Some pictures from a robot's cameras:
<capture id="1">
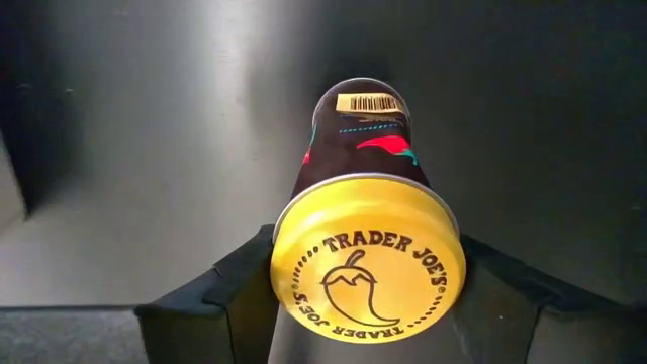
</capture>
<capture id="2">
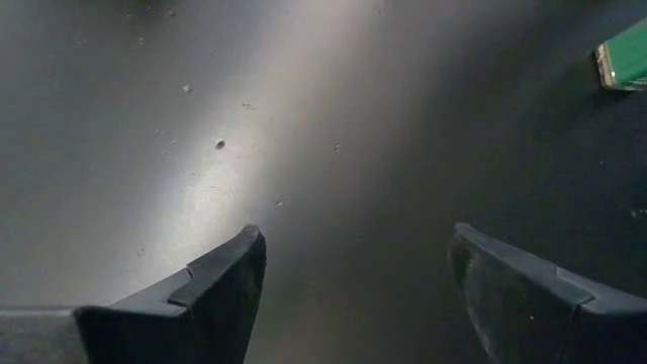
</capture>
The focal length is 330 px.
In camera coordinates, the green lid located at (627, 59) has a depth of 26.6 cm.
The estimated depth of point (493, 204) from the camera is 24.2 cm.
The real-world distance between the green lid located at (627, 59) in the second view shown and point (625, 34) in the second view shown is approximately 2.2 cm.
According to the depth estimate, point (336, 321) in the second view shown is 20.4 cm from the camera.
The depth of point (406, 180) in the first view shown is 8.1 cm.
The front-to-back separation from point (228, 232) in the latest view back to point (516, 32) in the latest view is 7.7 cm.
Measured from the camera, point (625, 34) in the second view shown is 26.8 cm away.
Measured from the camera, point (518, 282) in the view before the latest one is 6.6 cm away.
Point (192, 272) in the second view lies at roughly 7.1 cm from the camera.
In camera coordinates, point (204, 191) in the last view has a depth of 20.6 cm.
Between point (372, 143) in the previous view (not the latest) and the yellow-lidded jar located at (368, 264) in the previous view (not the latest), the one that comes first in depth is the yellow-lidded jar located at (368, 264) in the previous view (not the latest).
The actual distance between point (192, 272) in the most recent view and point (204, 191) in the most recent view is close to 14.4 cm.
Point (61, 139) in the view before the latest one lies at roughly 19.2 cm from the camera.
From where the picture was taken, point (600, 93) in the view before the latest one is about 19.2 cm away.
